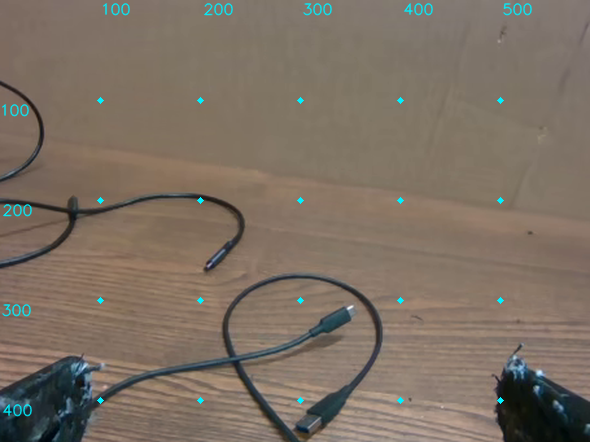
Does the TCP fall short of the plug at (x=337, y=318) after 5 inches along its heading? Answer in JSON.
{"answer": true}
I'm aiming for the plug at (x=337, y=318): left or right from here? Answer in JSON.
{"answer": "right"}
